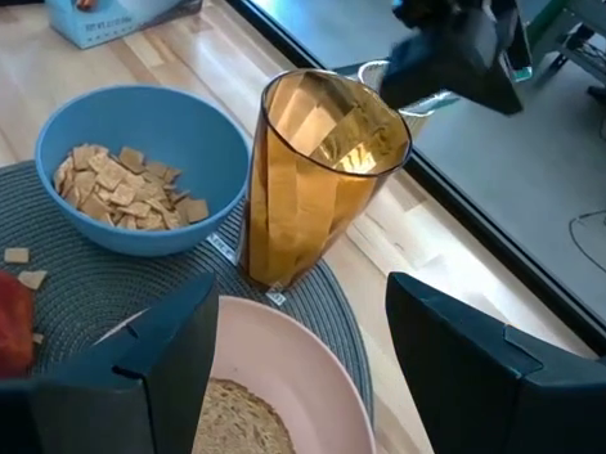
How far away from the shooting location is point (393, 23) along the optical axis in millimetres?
2946

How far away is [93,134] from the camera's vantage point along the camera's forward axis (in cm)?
32.5

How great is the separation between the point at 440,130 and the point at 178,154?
2104 millimetres

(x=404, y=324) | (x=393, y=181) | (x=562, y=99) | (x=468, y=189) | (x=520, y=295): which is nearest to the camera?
(x=404, y=324)

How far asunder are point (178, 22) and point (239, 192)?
352mm

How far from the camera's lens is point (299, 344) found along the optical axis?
0.303 meters

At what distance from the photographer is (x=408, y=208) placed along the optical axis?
0.456 m

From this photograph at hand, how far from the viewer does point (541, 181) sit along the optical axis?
219.5 cm

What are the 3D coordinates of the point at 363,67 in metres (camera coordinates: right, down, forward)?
(0.057, -0.154, 0.406)

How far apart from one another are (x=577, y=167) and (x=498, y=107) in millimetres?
2515

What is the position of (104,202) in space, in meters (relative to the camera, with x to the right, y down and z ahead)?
(-0.141, -0.017, 0.286)

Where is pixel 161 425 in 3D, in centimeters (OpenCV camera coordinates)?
(-2.2, 3.1, 6.3)

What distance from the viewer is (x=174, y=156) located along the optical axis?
1.207 feet

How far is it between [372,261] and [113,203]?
0.231m

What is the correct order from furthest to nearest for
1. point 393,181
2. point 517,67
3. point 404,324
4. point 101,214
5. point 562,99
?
point 562,99, point 393,181, point 517,67, point 101,214, point 404,324

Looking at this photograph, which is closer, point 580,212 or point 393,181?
point 393,181

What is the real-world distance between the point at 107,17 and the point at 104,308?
1.113 feet

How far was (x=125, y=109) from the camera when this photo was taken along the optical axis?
0.335m

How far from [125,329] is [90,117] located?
298 millimetres

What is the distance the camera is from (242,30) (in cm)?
56.8

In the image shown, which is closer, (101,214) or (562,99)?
(101,214)

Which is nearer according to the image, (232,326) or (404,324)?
(404,324)

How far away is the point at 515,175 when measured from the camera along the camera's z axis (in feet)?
7.111
